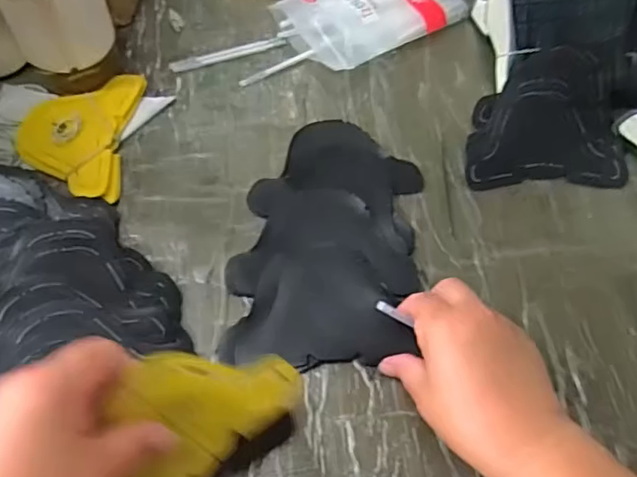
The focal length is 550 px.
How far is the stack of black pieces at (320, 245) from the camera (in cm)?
42.8
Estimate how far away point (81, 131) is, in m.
0.474
